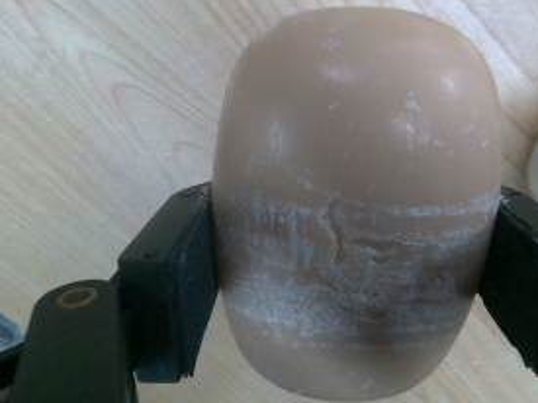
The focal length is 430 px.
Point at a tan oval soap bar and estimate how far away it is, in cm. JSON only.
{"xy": [357, 180], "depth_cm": 7.4}
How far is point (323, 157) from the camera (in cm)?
7.3
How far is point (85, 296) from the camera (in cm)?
6.8
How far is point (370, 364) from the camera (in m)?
0.088
